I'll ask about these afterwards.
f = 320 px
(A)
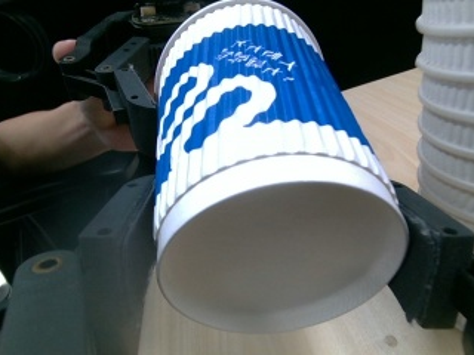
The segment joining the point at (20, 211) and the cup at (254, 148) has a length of 0.41 m.
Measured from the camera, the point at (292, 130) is 0.06 m away.
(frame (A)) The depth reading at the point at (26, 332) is 0.04 m.
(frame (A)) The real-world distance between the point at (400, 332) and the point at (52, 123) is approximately 0.35 m.
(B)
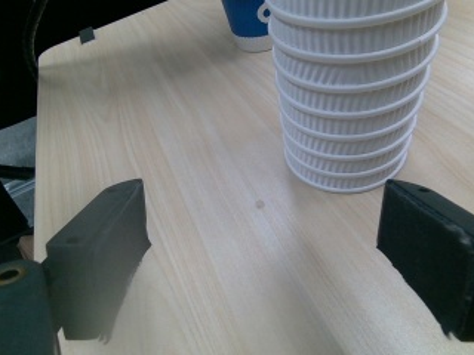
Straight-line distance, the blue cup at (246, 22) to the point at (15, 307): 0.31 m.
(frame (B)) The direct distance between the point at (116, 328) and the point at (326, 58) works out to 0.17 m.
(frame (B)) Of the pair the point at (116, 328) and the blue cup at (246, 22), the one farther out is the blue cup at (246, 22).
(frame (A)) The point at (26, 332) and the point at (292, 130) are 0.05 m apart.
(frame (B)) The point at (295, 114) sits 0.17 m from the camera.
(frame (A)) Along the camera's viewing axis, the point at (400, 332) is 0.18 m out.
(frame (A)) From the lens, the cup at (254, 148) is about 0.05 m away.
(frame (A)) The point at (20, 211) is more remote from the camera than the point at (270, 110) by 0.31 m.
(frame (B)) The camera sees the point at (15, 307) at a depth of 0.05 m.
